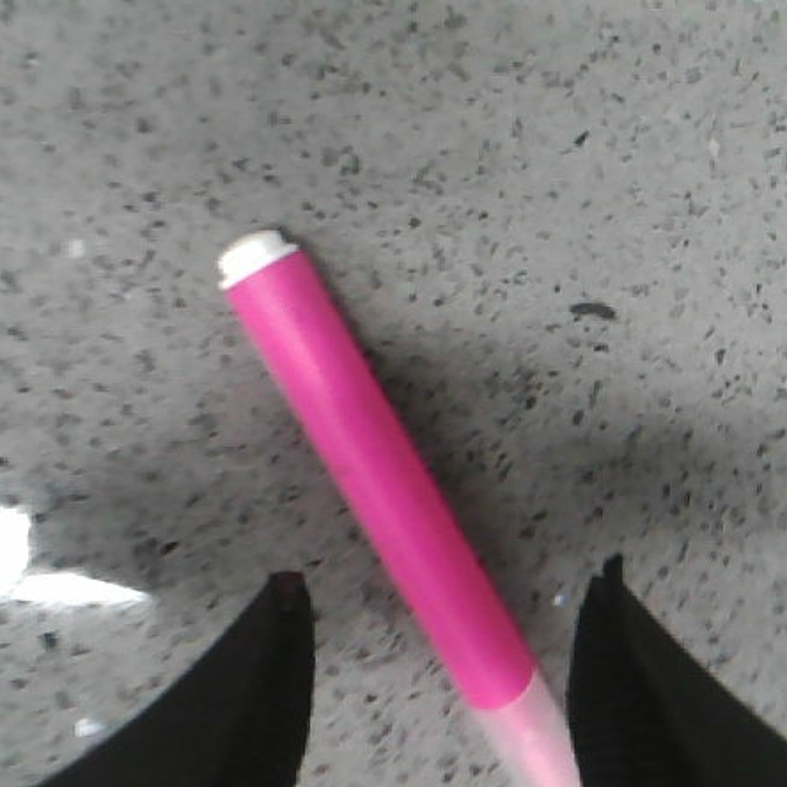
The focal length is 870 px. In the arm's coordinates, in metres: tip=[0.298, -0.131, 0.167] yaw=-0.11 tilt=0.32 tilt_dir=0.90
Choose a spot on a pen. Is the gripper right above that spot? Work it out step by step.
Pen: at (362, 461)
Going straight down, the gripper lands at: (401, 549)
Offset right in the image ≈ -0.008 m
Offset up in the image ≈ 0.015 m
Image right, in the arm's axes = (cos(yaw), sin(yaw)) = (cos(-0.11), sin(-0.11)) = (0.994, -0.110)
Image up, in the arm's axes = (-sin(yaw), cos(yaw)) = (0.110, 0.994)
Move = offset right × image right + offset up × image up = -0.008 × (0.994, -0.110) + 0.015 × (0.110, 0.994) = (-0.006, 0.016) m
Goal = tip + move = (0.298, -0.131) + (-0.006, 0.016) = (0.292, -0.115) m
Distance to move = √((-0.006)² + 0.016²) = 0.017 m
Lined up (within 0.02 m)? 0.017 < 0.02, so yes
